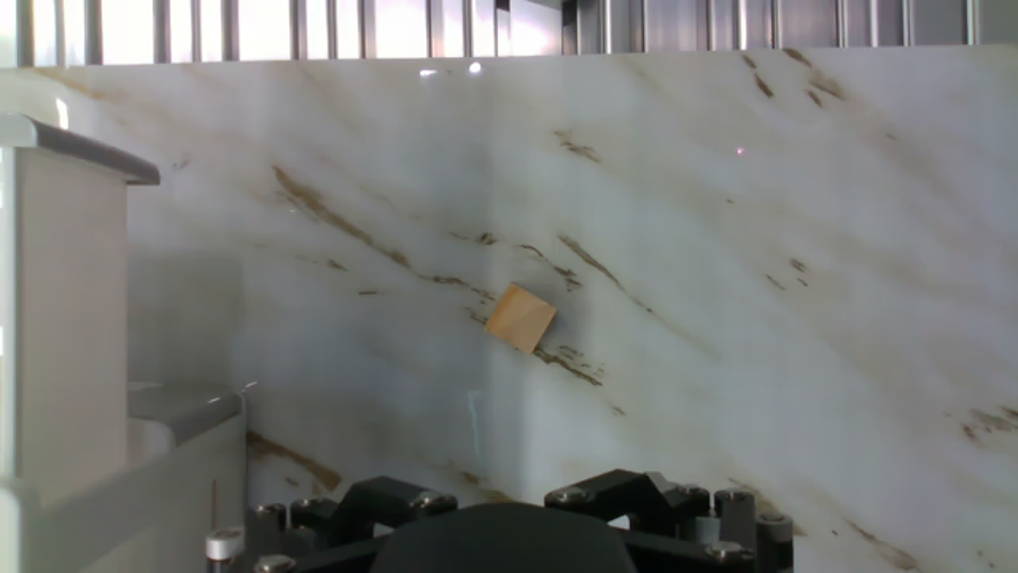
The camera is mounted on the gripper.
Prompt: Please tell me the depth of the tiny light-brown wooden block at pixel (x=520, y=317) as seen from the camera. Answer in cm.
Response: 39.1cm.

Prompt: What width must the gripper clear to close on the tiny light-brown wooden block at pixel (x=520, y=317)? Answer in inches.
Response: 1.1in.

